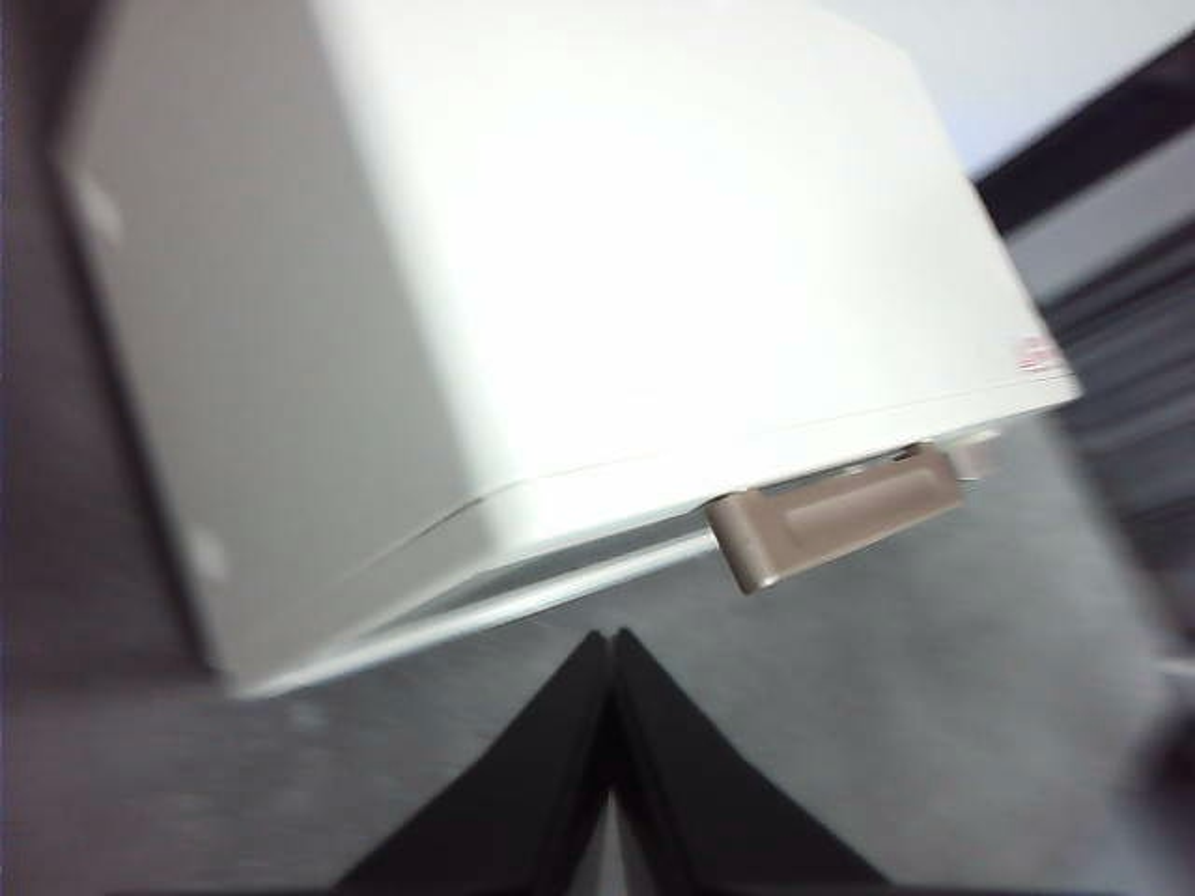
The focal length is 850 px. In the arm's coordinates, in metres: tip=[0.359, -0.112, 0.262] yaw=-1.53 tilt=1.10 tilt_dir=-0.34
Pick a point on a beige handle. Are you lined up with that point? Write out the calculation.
Beige handle: at (843, 525)
Spot straight below the gripper: (190, 884)
Offset right in the image ≈ 0.120 m
Offset up in the image ≈ 0.084 m
Image right, in the arm's axes = (cos(yaw), sin(yaw)) = (cos(-1.53), sin(-1.53)) = (0.041, -0.999)
Image up, in the arm's axes = (-sin(yaw), cos(yaw)) = (0.999, 0.041)
Move = offset right * image right + offset up * image up = 0.120 * (0.041, -0.999) + 0.084 * (0.999, 0.041) = (0.089, -0.116) m
Target = tip + move = (0.359, -0.112) + (0.089, -0.116) = (0.448, -0.228) m
Distance to move = sqrt(0.089^2 + (-0.116)^2) = 0.146 m
Lined up (within 0.02 m)? 0.146 >= 0.02, so no
